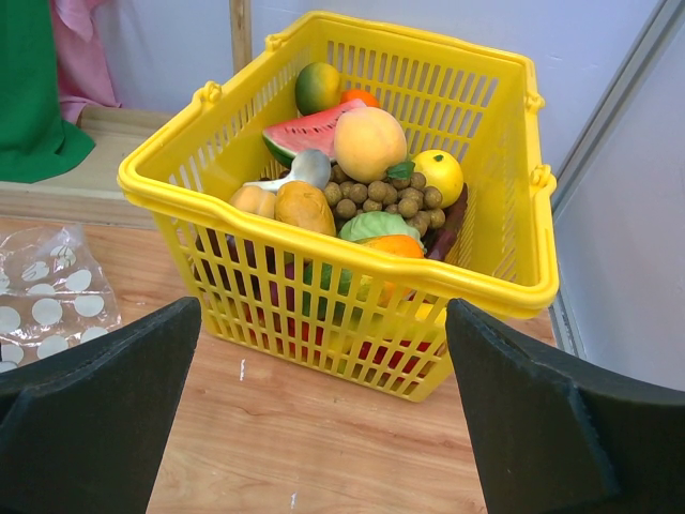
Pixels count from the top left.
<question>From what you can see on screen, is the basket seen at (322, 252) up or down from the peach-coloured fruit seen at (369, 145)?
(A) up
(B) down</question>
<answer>B</answer>
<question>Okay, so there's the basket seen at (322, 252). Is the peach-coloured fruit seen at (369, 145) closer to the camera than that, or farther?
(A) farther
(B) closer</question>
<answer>A</answer>
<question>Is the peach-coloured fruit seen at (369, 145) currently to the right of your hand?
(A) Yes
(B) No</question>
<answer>A</answer>
